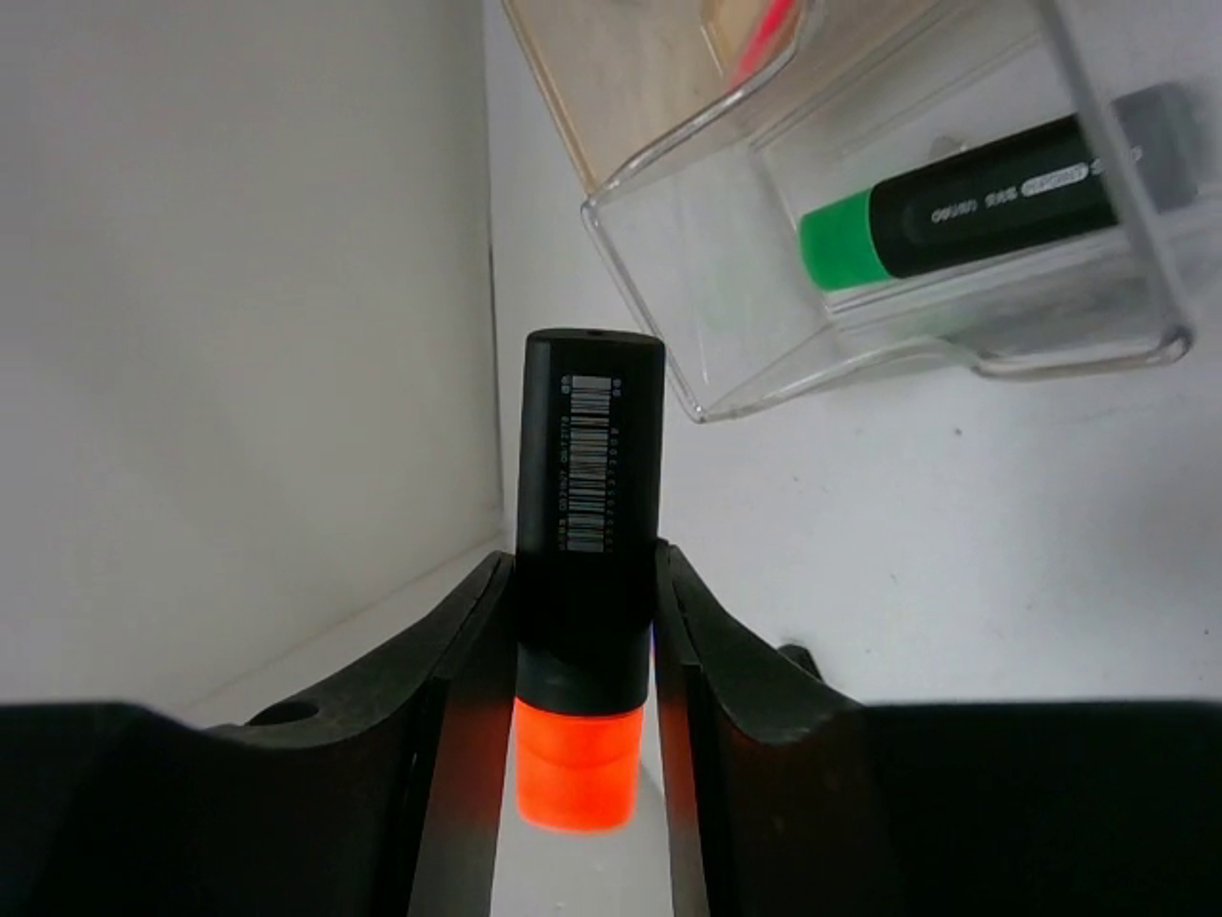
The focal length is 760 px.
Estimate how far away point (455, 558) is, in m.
1.083
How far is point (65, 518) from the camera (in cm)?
54.4
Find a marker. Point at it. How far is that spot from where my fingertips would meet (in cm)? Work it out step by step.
Where the fingertips would meet: pixel (588, 562), depth ~ 14.9 cm
Marker: pixel (592, 396), depth ~ 13.0 cm
Forward = object depth - fingertip depth = 13.0 - 14.9 = -1.9 cm
Right of the fingertips ~ 0.1 cm
Down from the fingertips ~ -3.1 cm
Distance = sqrt(forward**2 + right**2 + down**2) = sqrt((-1.9)**2 + 0.1**2 + (-3.1)**2) = 3.6 cm
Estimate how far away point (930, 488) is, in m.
0.268
